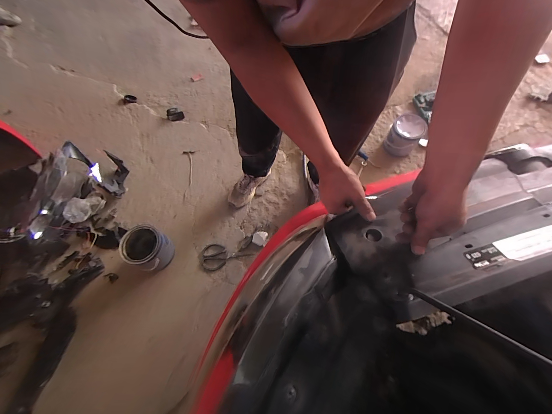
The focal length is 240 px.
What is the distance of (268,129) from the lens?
788mm

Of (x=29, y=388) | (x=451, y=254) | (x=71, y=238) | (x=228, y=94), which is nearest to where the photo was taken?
(x=451, y=254)

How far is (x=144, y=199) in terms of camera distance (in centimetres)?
117.0

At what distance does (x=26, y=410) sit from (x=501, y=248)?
143.8 cm

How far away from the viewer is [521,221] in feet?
1.296

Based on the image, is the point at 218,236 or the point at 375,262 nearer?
the point at 375,262

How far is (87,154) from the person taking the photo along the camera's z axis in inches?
46.76

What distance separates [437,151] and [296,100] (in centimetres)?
20.6

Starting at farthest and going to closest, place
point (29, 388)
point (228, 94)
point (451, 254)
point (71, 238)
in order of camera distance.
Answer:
point (228, 94)
point (71, 238)
point (29, 388)
point (451, 254)

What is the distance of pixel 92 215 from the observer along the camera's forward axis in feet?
3.546

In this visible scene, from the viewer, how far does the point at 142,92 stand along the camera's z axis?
1.514m

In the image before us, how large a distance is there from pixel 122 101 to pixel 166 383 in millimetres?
1495

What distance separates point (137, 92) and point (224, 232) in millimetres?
1110

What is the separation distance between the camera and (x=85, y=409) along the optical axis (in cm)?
81.2

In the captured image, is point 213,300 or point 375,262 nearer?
point 375,262

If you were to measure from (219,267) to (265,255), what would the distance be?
59.0 centimetres

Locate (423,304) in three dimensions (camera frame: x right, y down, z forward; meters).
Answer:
(0.186, 0.124, 0.306)

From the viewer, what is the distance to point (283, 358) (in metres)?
0.297

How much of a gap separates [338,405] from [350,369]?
39mm

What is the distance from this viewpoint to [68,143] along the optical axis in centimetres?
114.2

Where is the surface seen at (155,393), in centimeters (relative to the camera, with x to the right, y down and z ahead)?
(-43.1, 66.9, 86.2)

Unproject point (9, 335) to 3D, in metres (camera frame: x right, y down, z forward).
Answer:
(-0.999, 0.484, 0.905)

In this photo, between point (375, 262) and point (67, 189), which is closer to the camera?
point (375, 262)
